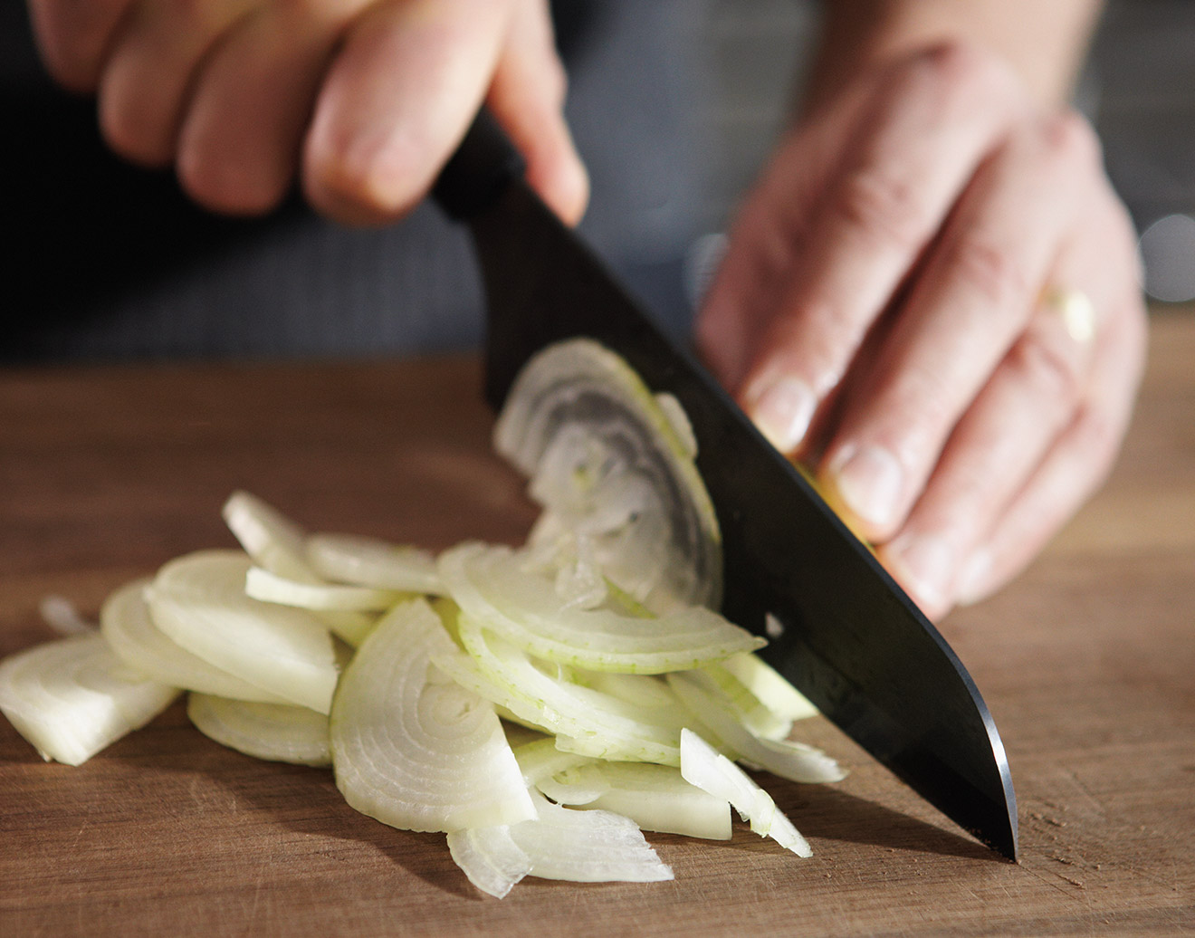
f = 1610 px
Prompt: Could you tell me how far apart the knife at pixel (750, 504) and the sliced onion at pixel (581, 628) really are?
Response: 44 mm.

